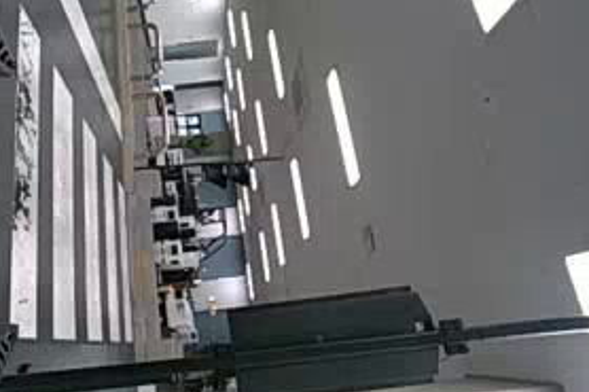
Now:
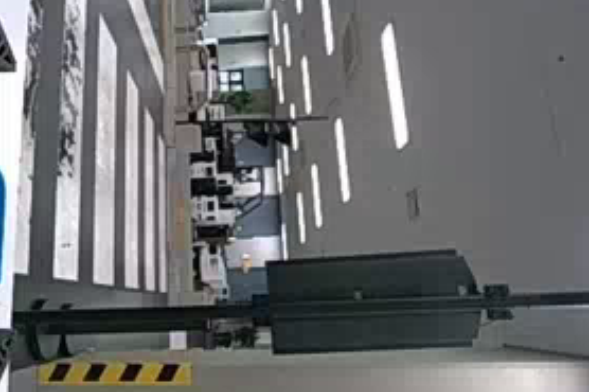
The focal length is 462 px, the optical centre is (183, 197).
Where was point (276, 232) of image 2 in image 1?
[241, 271]
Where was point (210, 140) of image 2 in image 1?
[171, 184]
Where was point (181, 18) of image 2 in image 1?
[136, 66]
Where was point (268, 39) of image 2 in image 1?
[222, 84]
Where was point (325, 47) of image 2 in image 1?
[276, 91]
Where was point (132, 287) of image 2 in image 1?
[95, 339]
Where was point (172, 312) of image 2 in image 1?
[137, 369]
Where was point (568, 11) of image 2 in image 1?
[488, 57]
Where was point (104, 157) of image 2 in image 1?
[62, 208]
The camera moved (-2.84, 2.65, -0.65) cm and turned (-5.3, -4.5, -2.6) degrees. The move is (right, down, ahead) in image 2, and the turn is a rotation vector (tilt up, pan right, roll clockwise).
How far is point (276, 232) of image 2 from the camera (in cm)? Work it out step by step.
Same point in image 1: (241, 271)
Lens distortion: small
Corrected for the turn = (241, 271) rotated by (5.3, 4.5, 2.6) degrees = (275, 232)
Shift in x = 275 - 276 = -1 px, too small to triangulate
Depth by eye ≈ 817.5 cm
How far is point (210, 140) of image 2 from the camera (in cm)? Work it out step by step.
Same point in image 1: (171, 184)
Lens distortion: small
Corrected for the turn = (171, 184) rotated by (5.3, 4.5, 2.6) degrees = (209, 141)
Shift in x = 209 - 210 = -1 px, too small to triangulate
Depth by eye ≈ 805.1 cm
